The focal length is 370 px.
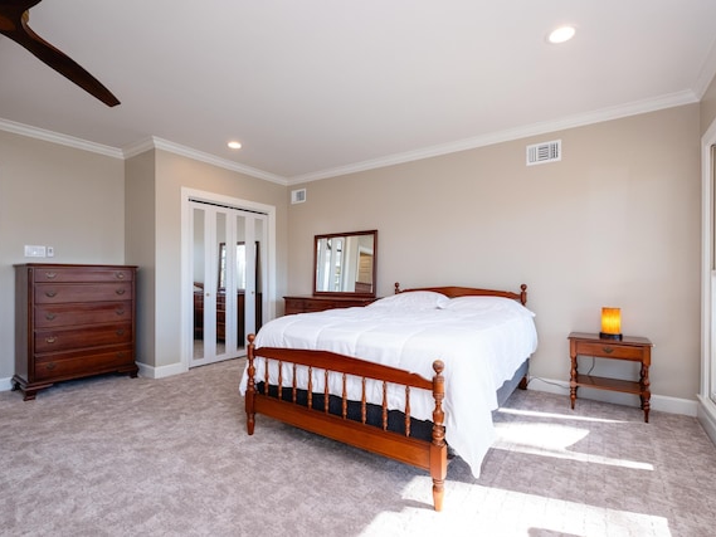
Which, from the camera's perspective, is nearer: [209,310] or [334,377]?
[334,377]

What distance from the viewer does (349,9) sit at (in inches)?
80.6

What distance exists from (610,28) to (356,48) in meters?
1.54

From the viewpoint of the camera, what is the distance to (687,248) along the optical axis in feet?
9.82

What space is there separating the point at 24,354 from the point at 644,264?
5.65m

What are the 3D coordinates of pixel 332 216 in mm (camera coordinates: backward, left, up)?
(-5173, 357, 729)

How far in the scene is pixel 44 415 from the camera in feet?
9.59

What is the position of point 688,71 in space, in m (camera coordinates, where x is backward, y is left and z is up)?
(-2.68, -2.40, 1.43)

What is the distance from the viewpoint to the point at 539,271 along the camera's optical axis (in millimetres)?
3604

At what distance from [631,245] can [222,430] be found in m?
3.66

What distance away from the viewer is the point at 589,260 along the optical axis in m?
3.36

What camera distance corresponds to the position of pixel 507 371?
2484 mm

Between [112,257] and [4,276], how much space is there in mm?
980

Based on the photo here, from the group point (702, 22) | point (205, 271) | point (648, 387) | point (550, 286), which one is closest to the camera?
point (702, 22)

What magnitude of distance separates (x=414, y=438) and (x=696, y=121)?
133 inches

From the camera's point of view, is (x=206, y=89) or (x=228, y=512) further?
(x=206, y=89)

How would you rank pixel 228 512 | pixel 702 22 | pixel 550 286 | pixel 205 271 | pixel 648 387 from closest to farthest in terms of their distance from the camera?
1. pixel 228 512
2. pixel 702 22
3. pixel 648 387
4. pixel 550 286
5. pixel 205 271

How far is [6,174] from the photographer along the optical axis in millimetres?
3590

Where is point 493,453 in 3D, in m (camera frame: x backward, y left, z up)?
(-2.34, -0.86, -1.18)

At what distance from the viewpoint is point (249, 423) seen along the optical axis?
2569 millimetres

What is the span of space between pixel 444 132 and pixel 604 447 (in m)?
3.03

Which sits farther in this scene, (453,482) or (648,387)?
(648,387)

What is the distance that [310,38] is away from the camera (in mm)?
2298
